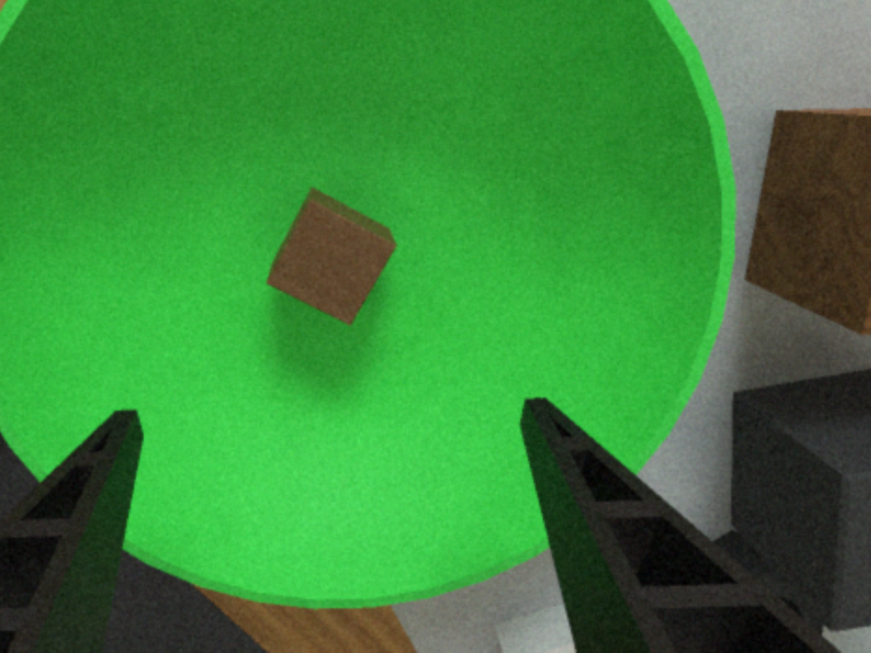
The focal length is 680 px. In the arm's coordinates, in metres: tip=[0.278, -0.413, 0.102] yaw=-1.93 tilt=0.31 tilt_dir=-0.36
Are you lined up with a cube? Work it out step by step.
Cube: at (851, 217)
Where the gripper would land: (328, 300)
Error right in the picture: about 0.121 m
Error up in the picture: about 0.026 m
Picture right, in the arm's axes = (cos(yaw), sin(yaw)) = (cos(-1.93), sin(-1.93)) = (-0.352, -0.936)
Picture up, in the arm's axes = (-sin(yaw), cos(yaw)) = (0.936, -0.352)
Move = error right * picture right + error up * picture up = 0.121 * (-0.352, -0.936) + 0.026 * (0.936, -0.352) = (-0.018, -0.122) m
Goal = tip + move = (0.278, -0.413) + (-0.018, -0.122) = (0.260, -0.535) m
Distance to move = sqrt((-0.018)^2 + (-0.122)^2) = 0.123 m
Lined up (within 0.02 m)? 0.123 >= 0.02, so no
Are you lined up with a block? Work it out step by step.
Block: at (331, 256)
Where the gripper would land: (328, 300)
Error right in the picture: about 0.002 m
Error up in the picture: about 0.018 m
Picture right, in the arm's axes = (cos(yaw), sin(yaw)) = (cos(-1.93), sin(-1.93)) = (-0.352, -0.936)
Picture up, in the arm's axes = (-sin(yaw), cos(yaw)) = (0.936, -0.352)
Move = error right * picture right + error up * picture up = 0.002 * (-0.352, -0.936) + 0.018 * (0.936, -0.352) = (0.016, -0.008) m
Goal = tip + move = (0.278, -0.413) + (0.016, -0.008) = (0.294, -0.421) m
Distance to move = sqrt(0.016^2 + (-0.008)^2) = 0.018 m
Lined up (within 0.02 m)? 0.018 < 0.02, so yes
